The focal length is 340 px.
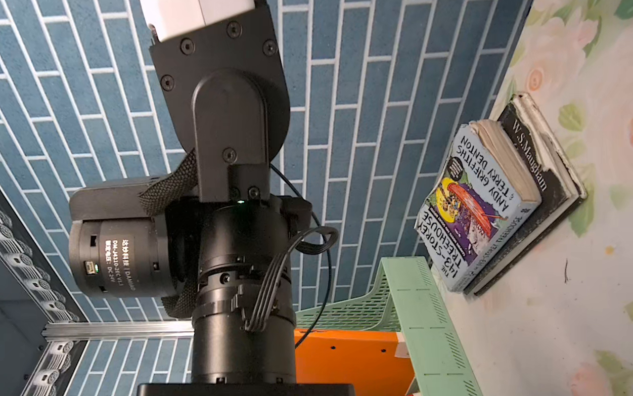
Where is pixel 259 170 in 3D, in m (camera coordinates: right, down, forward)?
(-0.029, -0.012, 0.169)

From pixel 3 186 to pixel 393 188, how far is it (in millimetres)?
734

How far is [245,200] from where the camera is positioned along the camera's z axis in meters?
0.17

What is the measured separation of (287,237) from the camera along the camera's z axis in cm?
18.9

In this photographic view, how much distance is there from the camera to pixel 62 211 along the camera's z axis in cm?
61.0

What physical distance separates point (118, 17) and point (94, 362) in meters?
0.72

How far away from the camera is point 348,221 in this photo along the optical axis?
0.70 m

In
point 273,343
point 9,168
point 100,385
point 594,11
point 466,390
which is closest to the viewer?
point 273,343

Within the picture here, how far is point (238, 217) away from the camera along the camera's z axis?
0.563ft

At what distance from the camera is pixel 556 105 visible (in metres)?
0.42

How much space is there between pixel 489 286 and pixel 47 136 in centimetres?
73.5

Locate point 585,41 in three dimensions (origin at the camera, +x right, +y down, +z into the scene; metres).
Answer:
(0.255, -0.137, 0.396)

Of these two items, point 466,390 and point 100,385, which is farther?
point 100,385

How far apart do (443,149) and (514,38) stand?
0.540 ft

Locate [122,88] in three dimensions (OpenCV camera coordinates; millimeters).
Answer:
(-306, -158, 517)

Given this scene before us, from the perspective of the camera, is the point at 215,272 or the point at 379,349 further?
the point at 379,349

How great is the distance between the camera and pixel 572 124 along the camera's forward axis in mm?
402

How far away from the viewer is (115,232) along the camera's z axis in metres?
0.16

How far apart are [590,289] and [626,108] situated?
0.506ft

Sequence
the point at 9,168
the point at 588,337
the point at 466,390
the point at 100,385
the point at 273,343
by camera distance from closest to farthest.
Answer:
1. the point at 273,343
2. the point at 588,337
3. the point at 466,390
4. the point at 9,168
5. the point at 100,385

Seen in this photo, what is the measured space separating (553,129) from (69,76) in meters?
0.65

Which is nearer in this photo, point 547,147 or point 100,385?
point 547,147

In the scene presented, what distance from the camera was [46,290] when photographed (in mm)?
703
